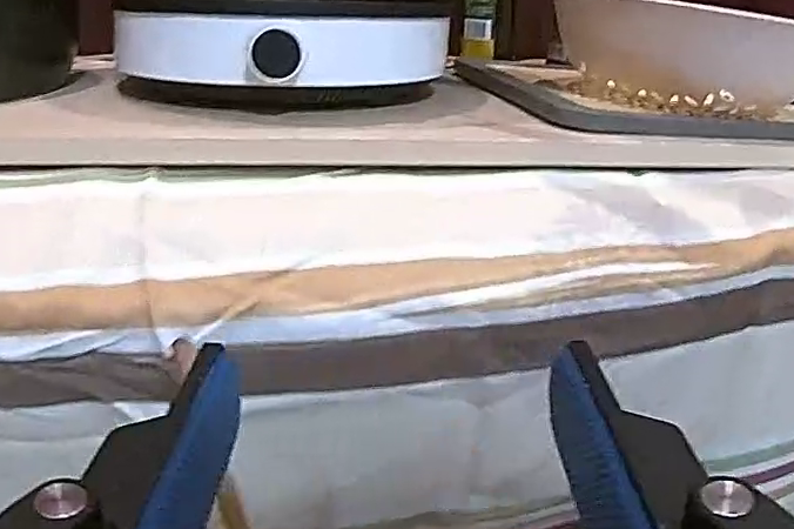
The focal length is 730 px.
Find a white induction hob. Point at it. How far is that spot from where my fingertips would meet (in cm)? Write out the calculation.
Where the fingertips would meet: pixel (394, 370), depth: about 13.1 cm
White induction hob: pixel (274, 54), depth: about 41.5 cm
Ahead = object depth - fingertip depth = 41.5 - 13.1 = 28.4 cm
Right of the fingertips: about -7.1 cm
Down from the fingertips: about -10.9 cm
Distance = sqrt(ahead^2 + right^2 + down^2) = sqrt(28.4^2 + (-7.1)^2 + (-10.9)^2) = 31.2 cm
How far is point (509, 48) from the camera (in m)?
0.783
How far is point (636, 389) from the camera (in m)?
0.383
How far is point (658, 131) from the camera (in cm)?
45.8
